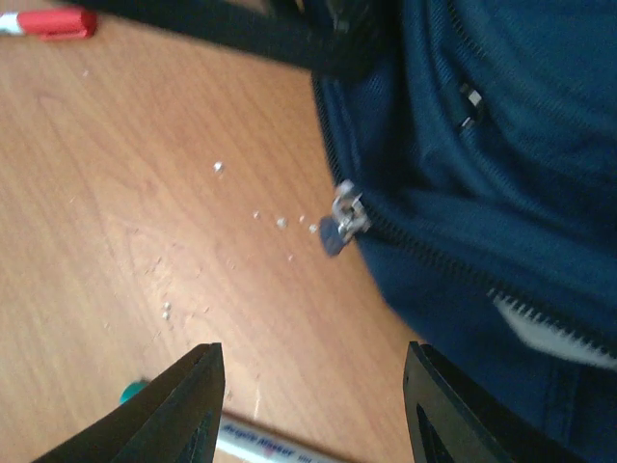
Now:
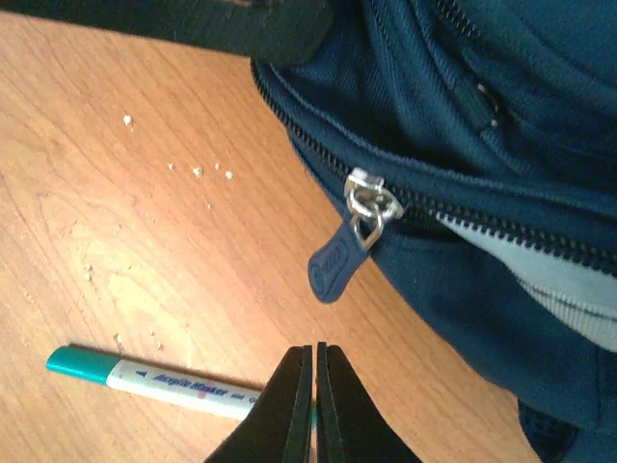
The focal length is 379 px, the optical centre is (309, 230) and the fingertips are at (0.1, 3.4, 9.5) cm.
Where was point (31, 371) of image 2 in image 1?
[103, 402]
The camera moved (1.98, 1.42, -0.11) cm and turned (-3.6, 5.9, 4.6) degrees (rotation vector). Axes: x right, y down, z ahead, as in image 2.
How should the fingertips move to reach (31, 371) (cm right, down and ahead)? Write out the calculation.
Match in image 1: (103, 402)
Lens distortion: small
Without the rotation = (103, 402) rotated by (3.6, -5.9, -4.6) degrees = (71, 401)
Shift in x = 71 - 31 = 40 px
Pixels from centre = 71 - 309 = -238 px
Depth = (focal length · move right - pixels from centre · move ahead) / shift = (379 · 1.98 - (-238) · (-0.11)) / 40 = (750.42 - 26.18) / 40 = 724.24 / 40 = 18.1 cm
Right of the camera ≈ -13.5 cm
Down from the camera ≈ 6.8 cm
Offset = (right, down, depth) - fingertips = (-13.5, 6.8, 18.1) - (0.1, 3.4, 9.5) = (-13.6, 3.4, 8.6) cm
Would closing now pinch that exact spot? no
